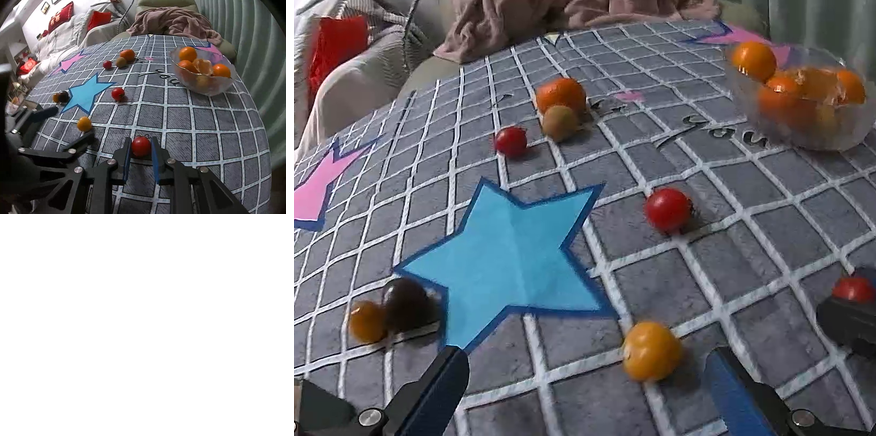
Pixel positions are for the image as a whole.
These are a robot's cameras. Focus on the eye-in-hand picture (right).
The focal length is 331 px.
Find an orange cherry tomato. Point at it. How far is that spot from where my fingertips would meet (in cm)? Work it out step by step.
Where the fingertips would meet: pixel (586, 345), depth ≈ 13.1 cm
Orange cherry tomato: pixel (651, 350), depth ≈ 10.9 cm
Forward = object depth - fingertip depth = 10.9 - 13.1 = -2.2 cm
Right of the fingertips ≈ 2.3 cm
Down from the fingertips ≈ -0.3 cm
Distance = √(forward² + right² + down²) = √((-2.2)² + 2.3² + (-0.3)²) = 3.2 cm
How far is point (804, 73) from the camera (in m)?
0.16
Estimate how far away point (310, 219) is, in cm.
25.2
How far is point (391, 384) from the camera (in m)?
0.13
